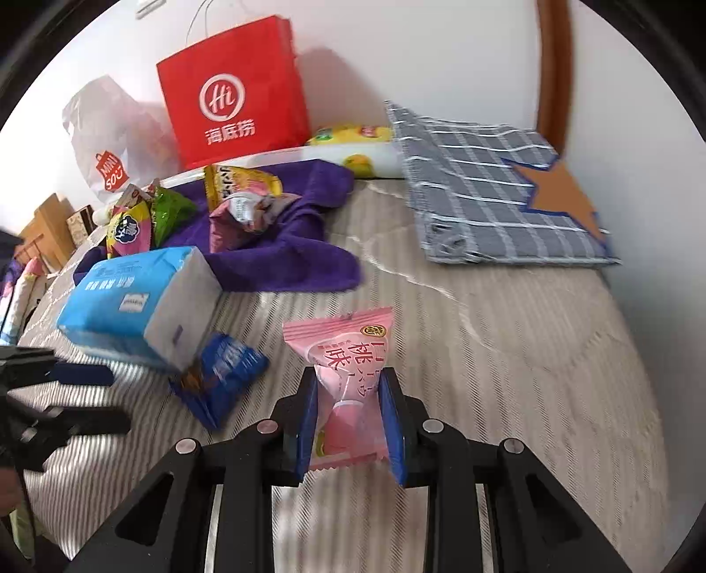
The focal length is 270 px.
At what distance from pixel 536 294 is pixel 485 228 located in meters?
0.074

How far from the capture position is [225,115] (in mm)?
316

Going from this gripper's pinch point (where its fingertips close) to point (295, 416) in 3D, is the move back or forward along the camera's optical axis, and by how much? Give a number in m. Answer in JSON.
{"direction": "back", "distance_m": 0.046}

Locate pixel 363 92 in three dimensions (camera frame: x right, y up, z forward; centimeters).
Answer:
(2.8, 39.0, 38.1)

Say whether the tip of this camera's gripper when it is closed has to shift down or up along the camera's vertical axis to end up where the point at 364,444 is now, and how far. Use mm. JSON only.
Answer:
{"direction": "down", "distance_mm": 18}

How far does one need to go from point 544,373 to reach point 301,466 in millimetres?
169

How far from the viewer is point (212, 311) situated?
7.99 inches

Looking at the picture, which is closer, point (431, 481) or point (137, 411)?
point (431, 481)

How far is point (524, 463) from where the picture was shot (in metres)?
0.055

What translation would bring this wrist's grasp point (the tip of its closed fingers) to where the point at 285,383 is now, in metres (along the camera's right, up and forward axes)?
(-0.040, -0.012, 0.032)

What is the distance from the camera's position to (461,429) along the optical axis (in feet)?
0.435

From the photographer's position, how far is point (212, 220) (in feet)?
0.705

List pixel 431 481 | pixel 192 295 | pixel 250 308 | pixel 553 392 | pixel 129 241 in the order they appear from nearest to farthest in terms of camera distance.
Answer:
1. pixel 431 481
2. pixel 553 392
3. pixel 192 295
4. pixel 250 308
5. pixel 129 241

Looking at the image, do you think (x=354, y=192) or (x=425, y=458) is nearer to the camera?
(x=425, y=458)

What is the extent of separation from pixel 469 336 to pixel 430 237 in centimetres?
8.7

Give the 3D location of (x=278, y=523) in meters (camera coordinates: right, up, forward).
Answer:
(-0.036, -0.112, 0.104)

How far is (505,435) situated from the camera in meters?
0.126

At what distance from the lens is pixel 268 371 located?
167 millimetres

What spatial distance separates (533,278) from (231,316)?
0.265 m

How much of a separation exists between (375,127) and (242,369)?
17.29 inches

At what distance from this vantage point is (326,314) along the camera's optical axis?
197mm

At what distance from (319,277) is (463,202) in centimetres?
15.4

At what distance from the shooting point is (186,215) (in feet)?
1.002

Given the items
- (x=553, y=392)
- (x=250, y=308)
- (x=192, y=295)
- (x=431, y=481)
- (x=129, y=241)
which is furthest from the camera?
(x=129, y=241)

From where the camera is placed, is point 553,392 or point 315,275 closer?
point 553,392

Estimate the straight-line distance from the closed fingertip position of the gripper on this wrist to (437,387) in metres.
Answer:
0.059

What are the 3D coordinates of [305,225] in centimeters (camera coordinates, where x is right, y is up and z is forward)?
(-3.6, 6.7, 21.7)
